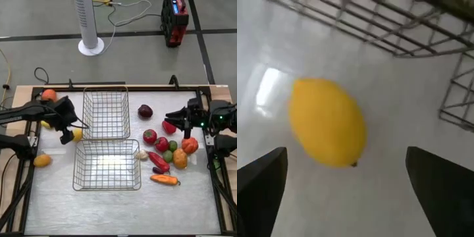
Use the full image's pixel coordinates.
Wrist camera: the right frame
<question>Does aligning the hand with the lemon at 326,123 involve moving right?</question>
<answer>no</answer>
<question>How far ahead of your fingertips is the lemon at 326,123, counting only the way the gripper faces (centimeters)? Round it. Tell me briefly.</question>
<answer>Estimated 4 centimeters.</answer>
